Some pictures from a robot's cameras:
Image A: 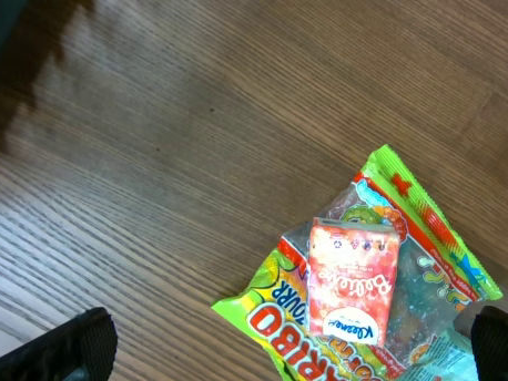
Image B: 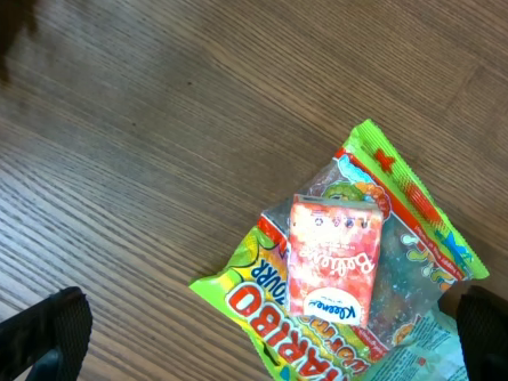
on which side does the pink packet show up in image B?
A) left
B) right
B)
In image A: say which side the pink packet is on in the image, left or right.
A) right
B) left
A)
